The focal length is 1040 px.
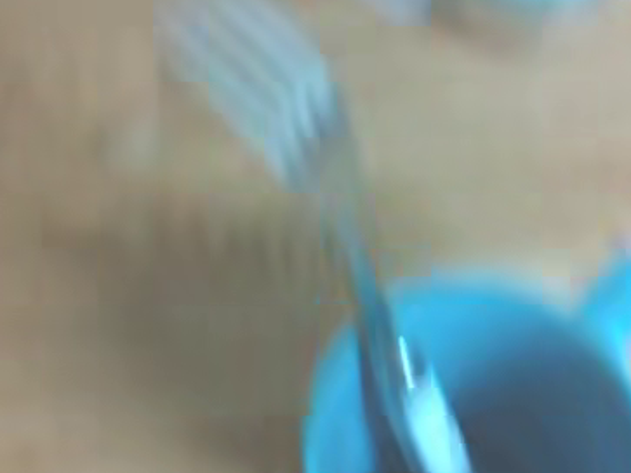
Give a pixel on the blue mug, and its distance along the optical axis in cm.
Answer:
[484,468], 32.7 cm

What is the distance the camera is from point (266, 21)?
15.83 inches

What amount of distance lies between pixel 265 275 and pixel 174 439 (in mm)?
64

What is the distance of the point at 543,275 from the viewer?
14.04 inches

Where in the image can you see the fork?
(428, 430)

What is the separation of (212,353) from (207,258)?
0.035 m

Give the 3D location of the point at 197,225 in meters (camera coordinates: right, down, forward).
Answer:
(-0.042, -0.004, 0.370)

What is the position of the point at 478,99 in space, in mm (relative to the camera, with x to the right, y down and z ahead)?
(60, -50, 384)

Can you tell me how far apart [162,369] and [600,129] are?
0.580 feet

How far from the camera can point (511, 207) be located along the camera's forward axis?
36.6 centimetres

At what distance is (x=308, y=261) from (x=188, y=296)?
43mm

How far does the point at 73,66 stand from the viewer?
0.398m

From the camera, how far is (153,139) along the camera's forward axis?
15.12 inches

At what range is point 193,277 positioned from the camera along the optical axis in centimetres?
36.2

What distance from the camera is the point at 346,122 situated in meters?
0.383

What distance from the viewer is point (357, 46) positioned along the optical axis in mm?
396
